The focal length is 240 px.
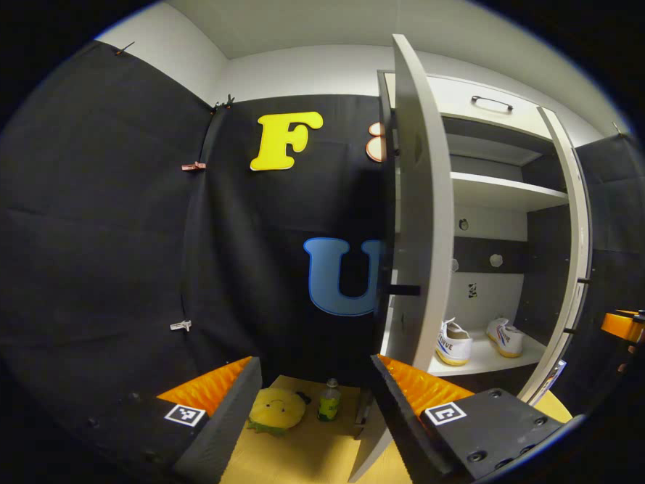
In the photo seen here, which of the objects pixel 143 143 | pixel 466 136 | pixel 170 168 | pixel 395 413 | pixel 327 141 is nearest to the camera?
pixel 395 413

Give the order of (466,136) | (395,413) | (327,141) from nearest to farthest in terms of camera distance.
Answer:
1. (395,413)
2. (466,136)
3. (327,141)

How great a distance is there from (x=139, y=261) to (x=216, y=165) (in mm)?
555

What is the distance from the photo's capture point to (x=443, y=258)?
0.498 feet

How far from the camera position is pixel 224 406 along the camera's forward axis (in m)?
0.072

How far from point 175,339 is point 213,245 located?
1.490 ft

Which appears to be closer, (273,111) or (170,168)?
(170,168)

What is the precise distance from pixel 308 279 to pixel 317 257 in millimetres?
101

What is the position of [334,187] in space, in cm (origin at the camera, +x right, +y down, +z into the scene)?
(4.7, -23.3, 85.3)

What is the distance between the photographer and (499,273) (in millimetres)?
586

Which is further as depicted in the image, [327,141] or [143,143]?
[327,141]

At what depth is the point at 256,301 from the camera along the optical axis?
33.50 inches

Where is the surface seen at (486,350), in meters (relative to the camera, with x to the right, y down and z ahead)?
(0.421, 0.306, 0.416)

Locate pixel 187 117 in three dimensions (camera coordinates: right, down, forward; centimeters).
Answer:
(-56.9, -61.5, 73.7)

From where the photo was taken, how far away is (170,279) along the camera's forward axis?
70.6 centimetres

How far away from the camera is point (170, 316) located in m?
0.678

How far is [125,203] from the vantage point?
0.510 meters

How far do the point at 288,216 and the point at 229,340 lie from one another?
0.618 meters

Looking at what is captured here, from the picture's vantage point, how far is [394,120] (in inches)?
15.46

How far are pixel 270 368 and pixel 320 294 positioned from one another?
0.451m

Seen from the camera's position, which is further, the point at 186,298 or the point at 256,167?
the point at 256,167

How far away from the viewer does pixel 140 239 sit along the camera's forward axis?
57.9 centimetres

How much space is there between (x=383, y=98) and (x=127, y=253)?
0.840m
